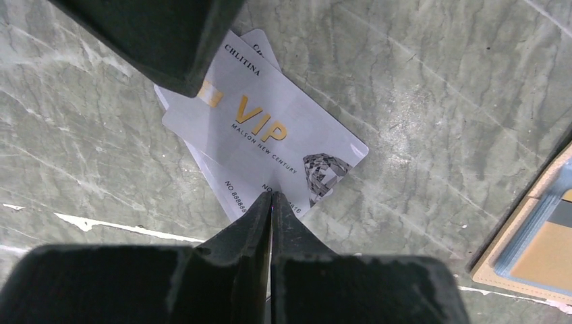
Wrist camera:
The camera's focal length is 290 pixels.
Question: For this image, determine the depth of the surface at (447,38). Give it in centimeters. Use a full sentence.
Answer: The surface at (447,38) sits 11.8 centimetres from the camera.

Question: Estimate how far the surface at (326,128) lies from the surface at (488,210) in the physical scene. Give it in centimeters. Use a full sentence.
Answer: The direct distance between the surface at (488,210) and the surface at (326,128) works out to 9.8 centimetres.

Question: Please determine how far apart the surface at (312,217) and the surface at (14,177) are. Give it in centimeters. Use a full sentence.
Answer: A string stretched from the surface at (312,217) to the surface at (14,177) would measure 16.4 centimetres.

